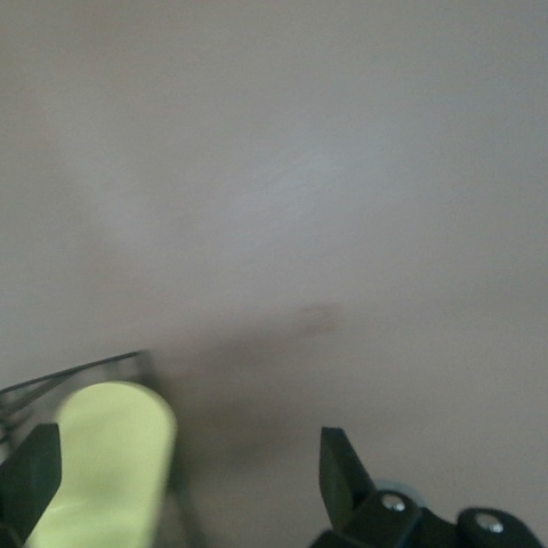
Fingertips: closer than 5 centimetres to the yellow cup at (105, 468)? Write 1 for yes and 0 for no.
0

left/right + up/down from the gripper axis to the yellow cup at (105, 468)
left: 4.4 centimetres, down: 3.6 centimetres

